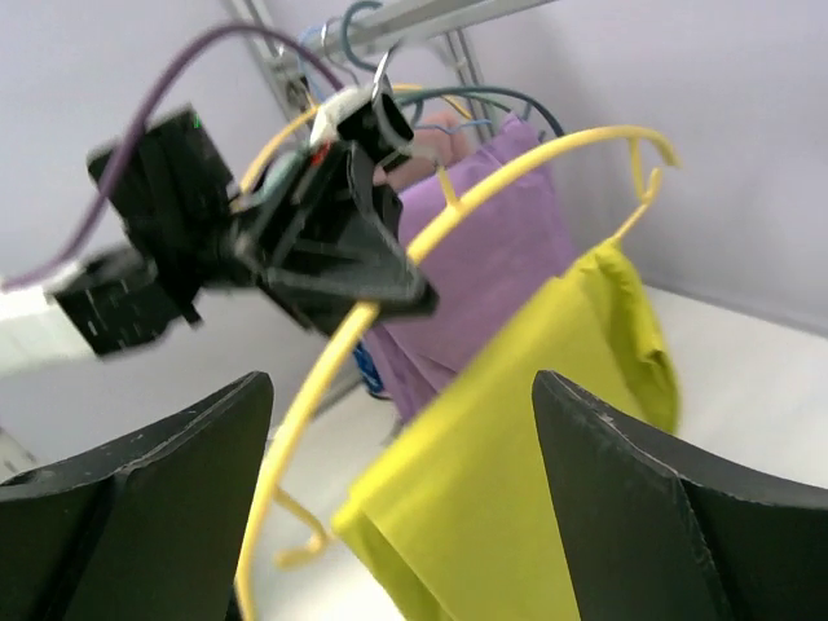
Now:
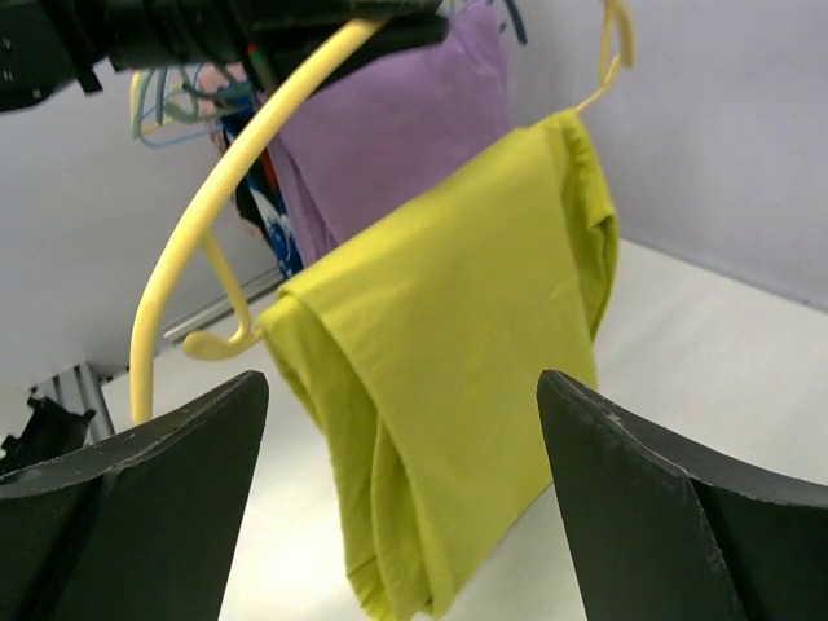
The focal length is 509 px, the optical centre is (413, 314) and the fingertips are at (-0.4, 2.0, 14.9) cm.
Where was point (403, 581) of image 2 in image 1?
out of view
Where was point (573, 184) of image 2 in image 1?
[622, 314]
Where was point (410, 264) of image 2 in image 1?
[454, 454]
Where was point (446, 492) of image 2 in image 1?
out of view
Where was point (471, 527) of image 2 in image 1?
out of view
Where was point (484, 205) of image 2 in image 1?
[526, 367]
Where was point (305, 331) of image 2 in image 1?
[368, 532]
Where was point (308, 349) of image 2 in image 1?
[372, 547]
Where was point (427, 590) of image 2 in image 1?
out of view
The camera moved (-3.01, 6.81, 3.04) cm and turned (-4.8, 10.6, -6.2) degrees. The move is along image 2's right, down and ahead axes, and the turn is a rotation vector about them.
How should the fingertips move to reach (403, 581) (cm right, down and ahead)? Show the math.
Same point in image 1: out of view, so can't triangulate
Depth ≈ 27.8 cm
Right of the camera = (x - centre x) × depth / focal length = (403 - 413) × 27.8 / 509 = -0.5 cm
Down from the camera = (y - centre y) × depth / focal length = (581 - 314) × 27.8 / 509 = 14.6 cm
Offset = (right, down, depth) - fingertips = (-0.5, 14.6, 27.8) - (-0.4, 2.0, 14.9) = (-0.1, 12.6, 12.9) cm
Would the fingertips close on that exact spot? no
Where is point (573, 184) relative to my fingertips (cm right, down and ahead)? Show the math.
Same point in image 1: (622, 314)
Lens distortion: small
With the camera's turn undone = (622, 314) rotated by (4.8, -10.6, 6.2) degrees = (520, 289)
Shift in y = 289 - 184 = 105 px
Pixels from centre = 289 - 314 = -25 px
Depth = (focal length × move down - pixels from centre × move ahead) / shift = (509 × 6.81 - (-25) × 3.04) / 105 = (3466.29 - (-76)) / 105 = 3542.29 / 105 = 33.7 cm
Right of the camera = (x - centre x) × depth / focal length = (573 - 413) × 33.7 / 509 = 10.6 cm
Down from the camera = (y - centre y) × depth / focal length = (184 - 314) × 33.7 / 509 = -8.6 cm
Offset = (right, down, depth) - fingertips = (10.6, -8.6, 33.7) - (-0.4, 2.0, 14.9) = (11.0, -10.6, 18.8) cm
Would the fingertips close on that exact spot? no
